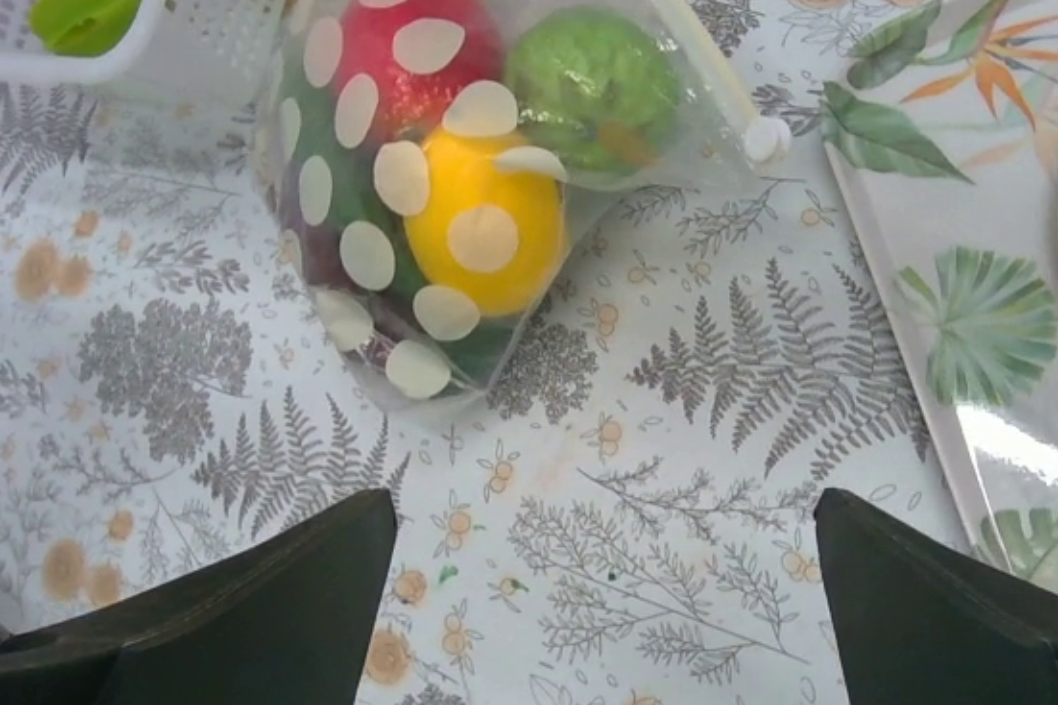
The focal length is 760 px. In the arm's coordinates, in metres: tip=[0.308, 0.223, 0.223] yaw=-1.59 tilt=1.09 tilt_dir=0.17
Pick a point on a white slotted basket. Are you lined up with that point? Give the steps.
White slotted basket: at (196, 47)
Going straight down, the gripper lands at: (765, 532)
Offset right in the picture: about -0.295 m
Offset up in the picture: about 0.270 m
Picture right, in the arm's axes = (cos(yaw), sin(yaw)) = (cos(-1.59), sin(-1.59)) = (-0.019, -1.000)
Picture up, in the arm's axes = (-sin(yaw), cos(yaw)) = (1.000, -0.019)
Move = offset right * picture right + offset up * picture up = -0.295 * (-0.019, -1.000) + 0.270 * (1.000, -0.019) = (0.276, 0.290) m
Goal = tip + move = (0.308, 0.223) + (0.276, 0.290) = (0.584, 0.513) m
Distance to move = sqrt(0.276^2 + 0.290^2) = 0.400 m
Lined up (within 0.02 m)? 0.400 >= 0.02, so no
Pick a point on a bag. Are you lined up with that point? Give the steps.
Bag: at (465, 100)
Going straight down, the gripper lands at: (765, 532)
Offset right in the picture: about -0.089 m
Offset up in the picture: about 0.161 m
Picture right, in the arm's axes = (cos(yaw), sin(yaw)) = (cos(-1.59), sin(-1.59)) = (-0.019, -1.000)
Picture up, in the arm's axes = (-sin(yaw), cos(yaw)) = (1.000, -0.019)
Move = offset right * picture right + offset up * picture up = -0.089 * (-0.019, -1.000) + 0.161 * (1.000, -0.019) = (0.163, 0.086) m
Goal = tip + move = (0.308, 0.223) + (0.163, 0.086) = (0.471, 0.309) m
Distance to move = sqrt(0.163^2 + 0.086^2) = 0.184 m
Lined up (within 0.02 m)? 0.184 >= 0.02, so no
